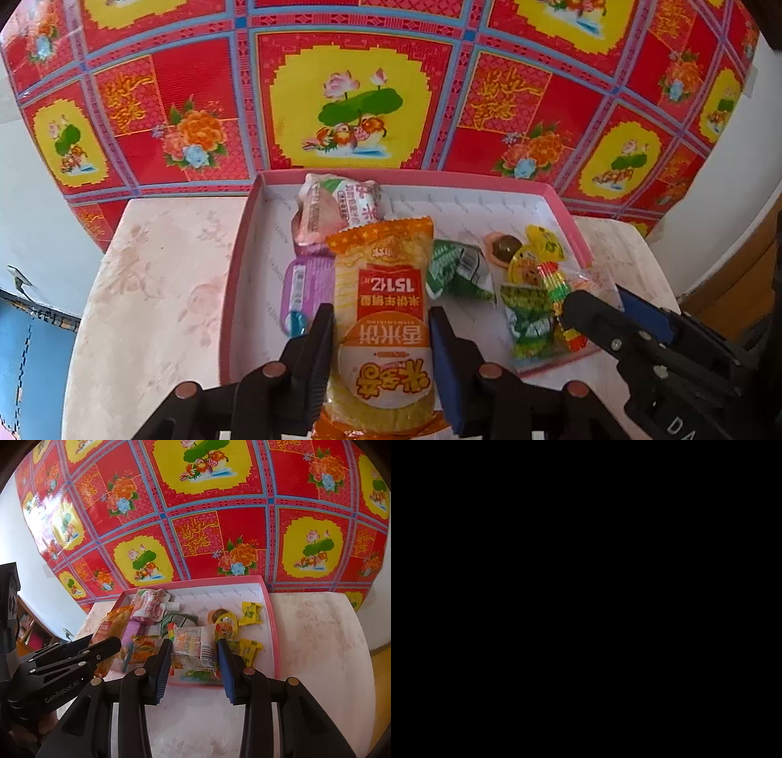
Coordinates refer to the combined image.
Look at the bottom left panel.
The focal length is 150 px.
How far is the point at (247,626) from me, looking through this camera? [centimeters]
around 20.6 cm

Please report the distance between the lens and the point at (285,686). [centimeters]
around 6.1 cm

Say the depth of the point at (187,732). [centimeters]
around 12.7 cm

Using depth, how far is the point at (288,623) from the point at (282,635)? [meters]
around 0.023 m

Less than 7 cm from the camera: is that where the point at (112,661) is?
no

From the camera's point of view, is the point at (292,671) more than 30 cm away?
no

